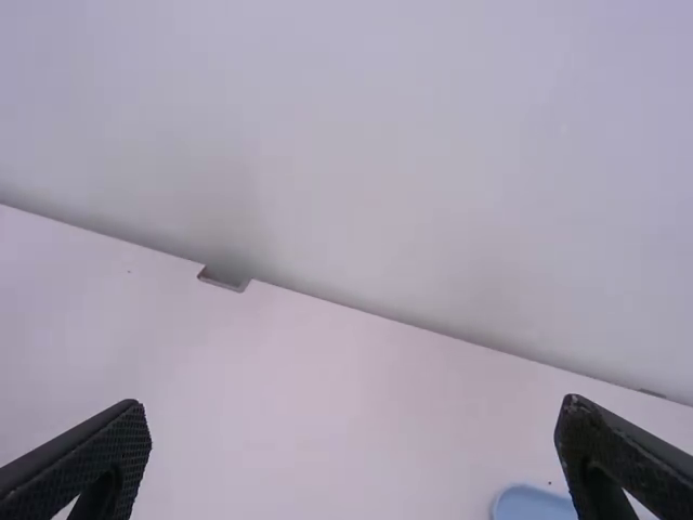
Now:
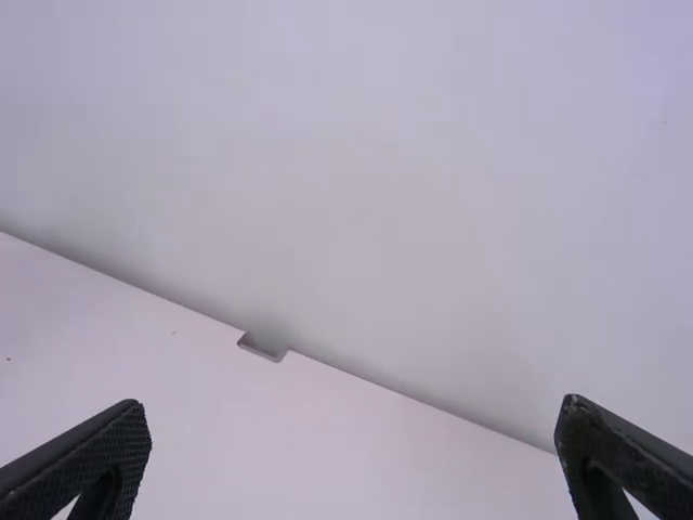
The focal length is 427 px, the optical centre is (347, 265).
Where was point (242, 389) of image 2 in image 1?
[205, 321]
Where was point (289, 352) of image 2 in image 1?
[253, 281]
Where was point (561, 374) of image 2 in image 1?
[527, 275]
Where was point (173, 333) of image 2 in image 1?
[128, 272]
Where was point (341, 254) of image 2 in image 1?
[294, 171]
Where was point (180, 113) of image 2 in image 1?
[92, 22]
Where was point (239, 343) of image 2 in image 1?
[200, 277]
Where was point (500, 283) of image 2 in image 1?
[461, 186]
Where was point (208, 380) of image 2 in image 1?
[169, 316]
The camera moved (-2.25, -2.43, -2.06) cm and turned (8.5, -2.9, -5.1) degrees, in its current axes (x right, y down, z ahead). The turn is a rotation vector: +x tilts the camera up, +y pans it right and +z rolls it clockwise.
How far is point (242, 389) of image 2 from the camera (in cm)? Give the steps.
In image 1: (205, 321)
Lens distortion: small
Corrected for the turn = (205, 321) rotated by (-8.5, 2.9, 5.1) degrees = (218, 373)
Parallax in x = 218 - 242 = -24 px
Pixels from centre = 218 - 347 = -129 px
Depth = (focal length × move right - pixels from centre × move ahead) / parallax = (427 × (-2.25) - (-129) × (-2.06)) / (-24) = (-960.75 - 265.74) / (-24) = -1226.49 / (-24) = 51.1 cm
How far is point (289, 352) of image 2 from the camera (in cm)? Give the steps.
In image 1: (253, 281)
Lens distortion: small
Corrected for the turn = (253, 281) rotated by (-8.5, 2.9, 5.1) degrees = (270, 337)
Parallax in x = 270 - 289 = -19 px
Pixels from centre = 270 - 347 = -77 px
Depth = (focal length × move right - pixels from centre × move ahead) / parallax = (427 × (-2.25) - (-77) × (-2.06)) / (-19) = (-960.75 - 158.62) / (-19) = -1119.37 / (-19) = 58.9 cm
